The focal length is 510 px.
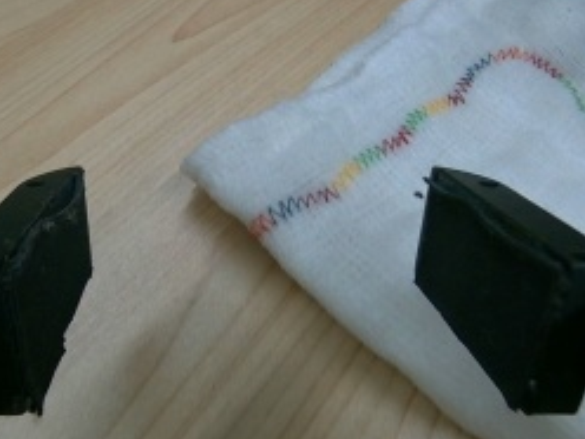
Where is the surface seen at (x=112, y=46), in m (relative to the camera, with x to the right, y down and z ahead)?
(-0.060, -0.058, 0.163)

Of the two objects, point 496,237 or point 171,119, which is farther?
point 171,119

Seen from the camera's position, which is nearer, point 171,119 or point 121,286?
point 121,286

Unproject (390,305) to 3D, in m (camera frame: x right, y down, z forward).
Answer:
(0.021, 0.019, 0.116)

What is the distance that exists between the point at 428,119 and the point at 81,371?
11.4 cm

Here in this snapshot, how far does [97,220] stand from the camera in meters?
0.134

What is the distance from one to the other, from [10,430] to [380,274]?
89 millimetres

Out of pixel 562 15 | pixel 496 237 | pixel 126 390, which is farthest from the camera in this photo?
pixel 562 15

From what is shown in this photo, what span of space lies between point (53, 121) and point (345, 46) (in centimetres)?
9.8

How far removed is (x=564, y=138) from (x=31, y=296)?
144 mm

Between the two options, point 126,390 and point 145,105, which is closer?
point 126,390

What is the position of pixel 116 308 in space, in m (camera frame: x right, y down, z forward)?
(-0.044, 0.022, 0.124)

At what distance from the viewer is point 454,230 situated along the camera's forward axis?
0.277 ft

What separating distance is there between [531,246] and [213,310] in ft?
0.257

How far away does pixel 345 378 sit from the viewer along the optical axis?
0.124 metres

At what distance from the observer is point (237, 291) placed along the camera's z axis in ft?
0.426

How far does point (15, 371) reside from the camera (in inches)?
2.48

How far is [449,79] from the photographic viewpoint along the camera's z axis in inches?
6.38

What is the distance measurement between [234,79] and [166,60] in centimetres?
2.4

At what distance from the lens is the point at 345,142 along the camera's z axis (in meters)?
0.126

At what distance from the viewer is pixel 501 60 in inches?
6.59

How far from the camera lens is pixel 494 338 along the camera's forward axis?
77 millimetres

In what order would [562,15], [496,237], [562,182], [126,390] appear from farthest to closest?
[562,15] → [562,182] → [126,390] → [496,237]
